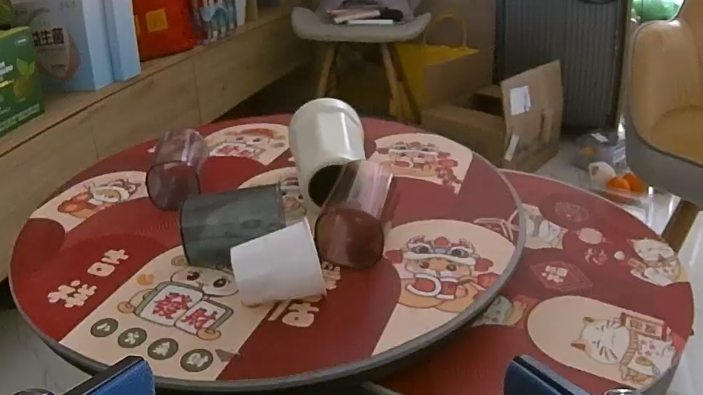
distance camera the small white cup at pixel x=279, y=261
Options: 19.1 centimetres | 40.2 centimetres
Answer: 40.2 centimetres
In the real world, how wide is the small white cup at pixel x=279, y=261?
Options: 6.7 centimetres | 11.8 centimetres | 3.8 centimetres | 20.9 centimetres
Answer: 6.7 centimetres
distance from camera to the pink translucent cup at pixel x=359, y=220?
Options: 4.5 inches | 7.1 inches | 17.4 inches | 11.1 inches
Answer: 17.4 inches
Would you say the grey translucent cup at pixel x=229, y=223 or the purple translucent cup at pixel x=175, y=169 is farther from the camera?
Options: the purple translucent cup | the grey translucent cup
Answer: the purple translucent cup
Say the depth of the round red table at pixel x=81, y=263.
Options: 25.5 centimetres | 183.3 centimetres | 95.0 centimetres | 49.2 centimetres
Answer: 49.2 centimetres
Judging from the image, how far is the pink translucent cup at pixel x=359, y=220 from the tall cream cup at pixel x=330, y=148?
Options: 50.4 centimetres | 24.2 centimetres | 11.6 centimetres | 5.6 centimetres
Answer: 11.6 centimetres
